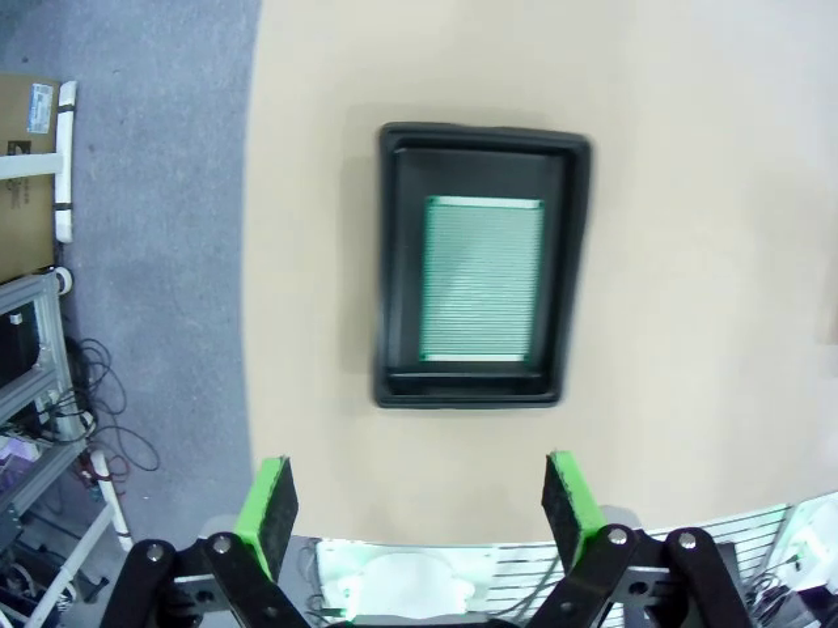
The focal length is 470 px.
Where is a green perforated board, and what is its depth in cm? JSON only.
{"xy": [481, 264], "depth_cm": 32.4}
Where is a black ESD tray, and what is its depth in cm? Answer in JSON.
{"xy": [428, 160], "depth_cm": 29.9}
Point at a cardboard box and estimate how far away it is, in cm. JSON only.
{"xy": [33, 223], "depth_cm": 101.5}
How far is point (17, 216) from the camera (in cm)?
94.6
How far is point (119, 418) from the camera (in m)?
1.34
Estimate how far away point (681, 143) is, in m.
0.30
